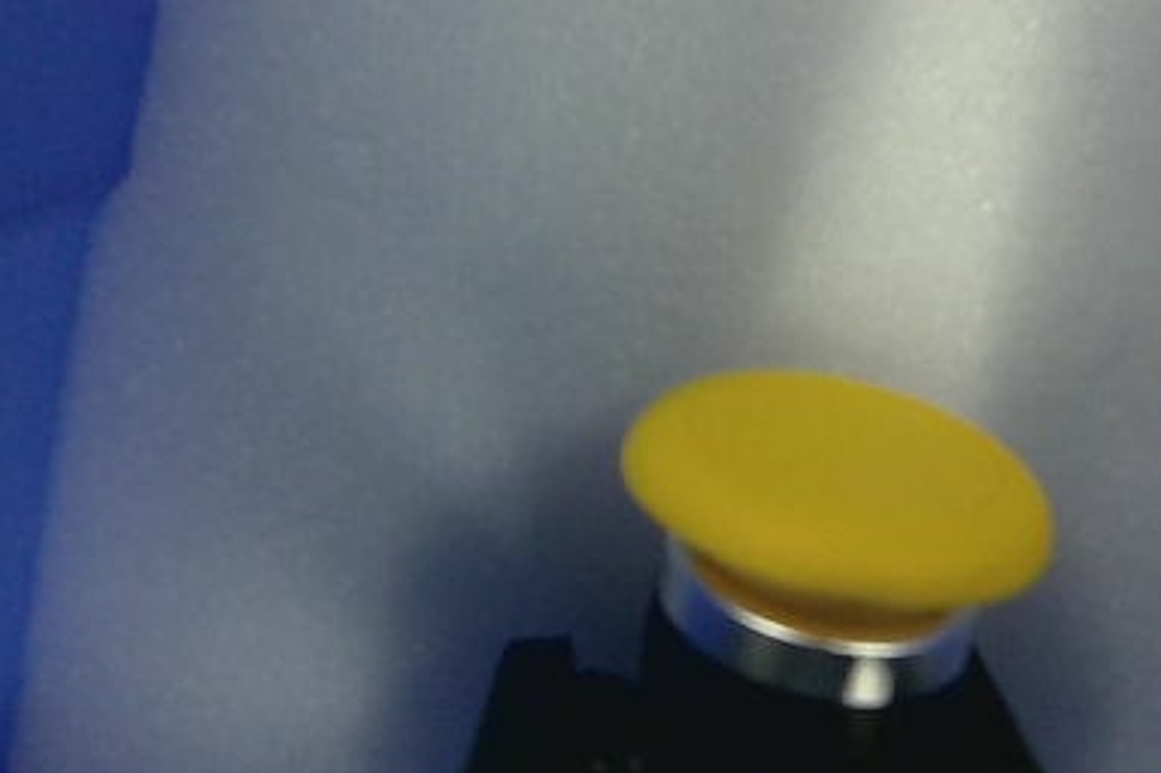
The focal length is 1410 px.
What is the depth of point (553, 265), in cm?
15.1
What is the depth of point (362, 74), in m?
0.147
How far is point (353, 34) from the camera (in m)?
0.147
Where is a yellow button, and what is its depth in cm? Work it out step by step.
Pixel: (838, 504)
Endpoints: (627, 447), (1048, 562)
Apparent span = √((1048 − 627)² + (562 − 447)²) = 436 px
Physical span ≈ 4.1 cm
Depth = focal length × physical span ÷ apparent span = 1410 × 4.1 ÷ 436 = 13.3 cm
